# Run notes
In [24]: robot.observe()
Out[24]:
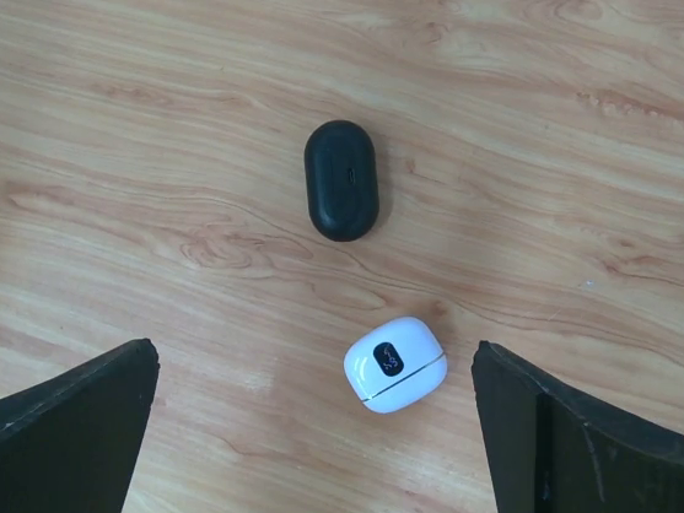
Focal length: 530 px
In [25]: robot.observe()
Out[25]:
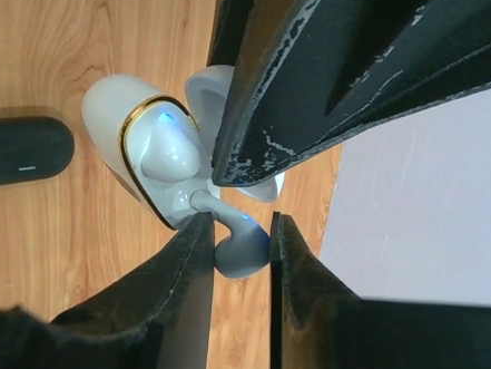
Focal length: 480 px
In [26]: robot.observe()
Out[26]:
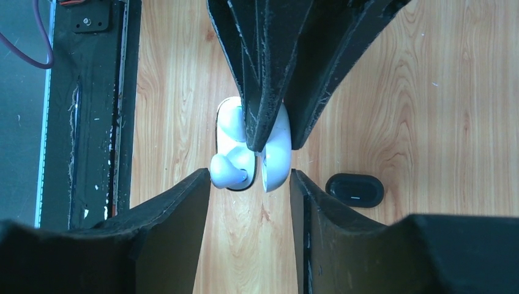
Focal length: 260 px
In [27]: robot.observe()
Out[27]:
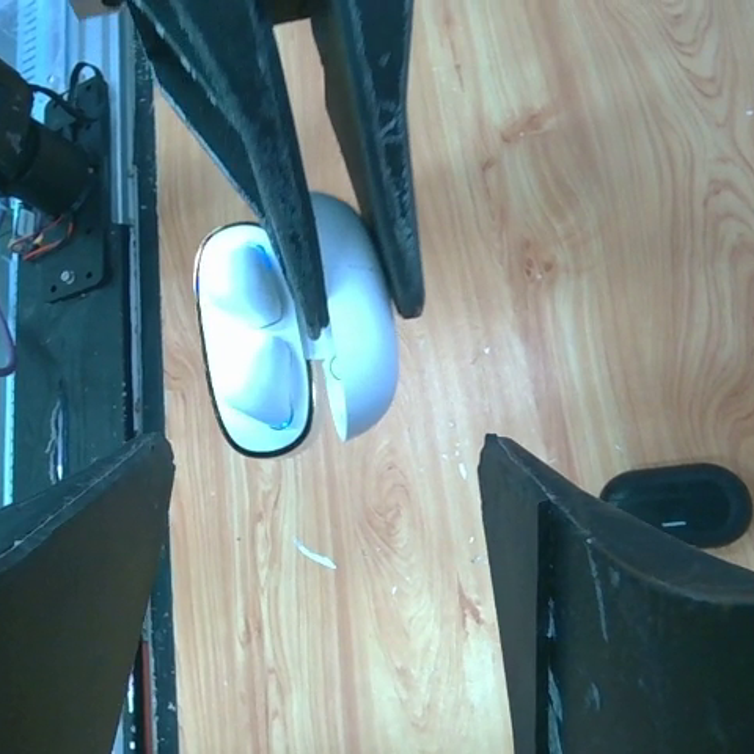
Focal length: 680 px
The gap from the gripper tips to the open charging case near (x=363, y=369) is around 3.1 cm.
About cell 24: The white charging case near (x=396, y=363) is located 14.5 cm from the end effector's fingertips.
